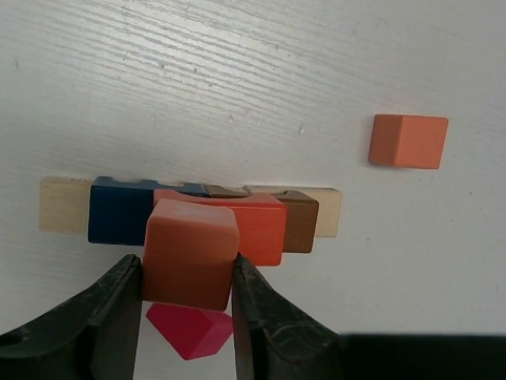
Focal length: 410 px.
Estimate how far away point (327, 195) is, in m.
0.251
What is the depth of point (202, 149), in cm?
24.9
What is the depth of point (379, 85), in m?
0.252
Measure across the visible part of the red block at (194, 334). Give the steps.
Actual size ≈ 4.9 cm
Endpoints: (156, 329), (227, 339)
Size in the image = √((227 − 156)² + (339 − 329)²) = 72 px
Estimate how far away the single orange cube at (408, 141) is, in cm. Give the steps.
Actual size ≈ 3.0 cm
Endpoints: (406, 168), (410, 115)
Size in the image = √((410 − 406)² + (168 − 115)²) = 53 px
Distance = focal length × actual size ÷ size in the image = 410 × 3.0 ÷ 53 = 23.2 cm
